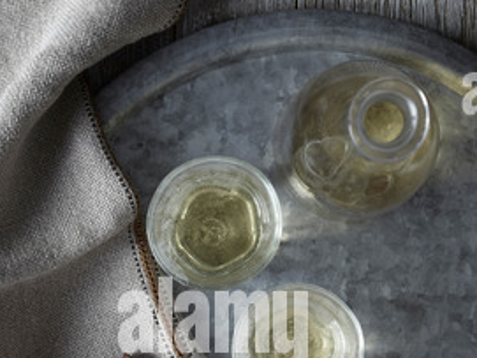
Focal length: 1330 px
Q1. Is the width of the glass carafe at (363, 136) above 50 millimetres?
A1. Yep

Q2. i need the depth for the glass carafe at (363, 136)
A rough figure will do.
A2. That's 85 centimetres.

